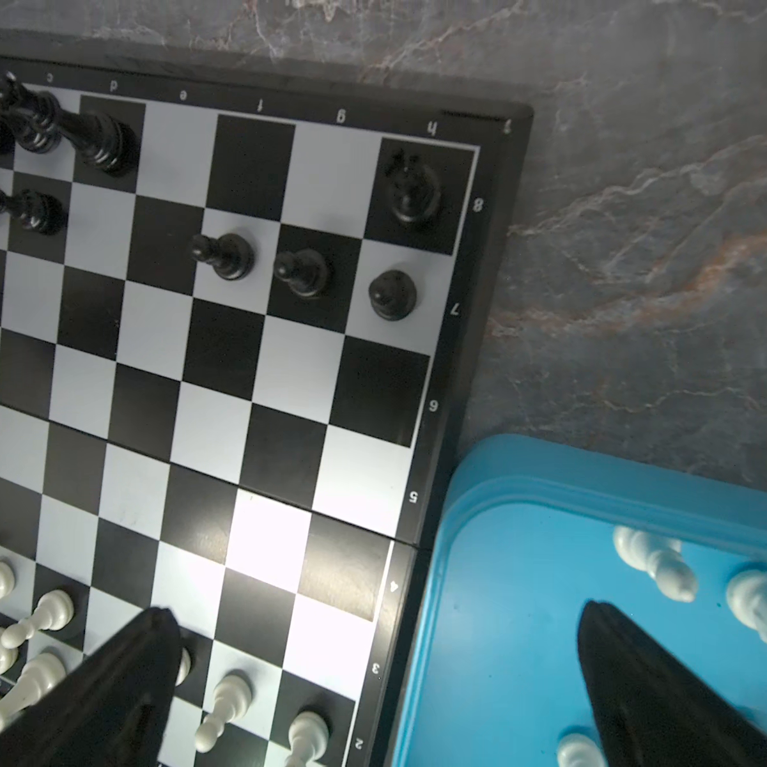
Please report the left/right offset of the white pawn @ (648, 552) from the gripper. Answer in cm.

right: 8.8

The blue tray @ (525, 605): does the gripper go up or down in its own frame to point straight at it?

down

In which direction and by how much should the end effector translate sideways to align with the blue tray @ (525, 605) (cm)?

right: 5.7

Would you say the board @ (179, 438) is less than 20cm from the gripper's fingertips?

yes

